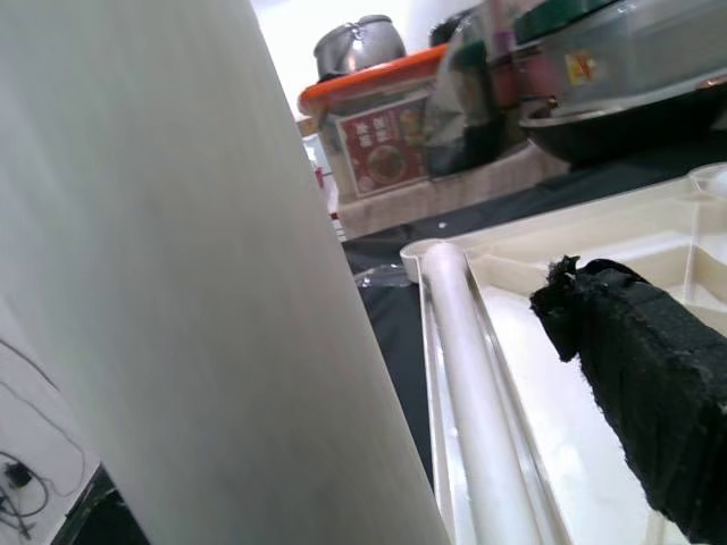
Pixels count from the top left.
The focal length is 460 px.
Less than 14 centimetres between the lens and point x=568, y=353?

yes

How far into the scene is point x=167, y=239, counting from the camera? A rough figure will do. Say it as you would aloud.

six centimetres

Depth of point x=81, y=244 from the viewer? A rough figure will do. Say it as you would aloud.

six centimetres

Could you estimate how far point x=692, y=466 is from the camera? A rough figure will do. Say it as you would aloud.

six centimetres

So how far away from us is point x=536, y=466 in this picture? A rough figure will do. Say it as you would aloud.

twenty-three centimetres

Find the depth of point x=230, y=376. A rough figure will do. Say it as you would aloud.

seven centimetres

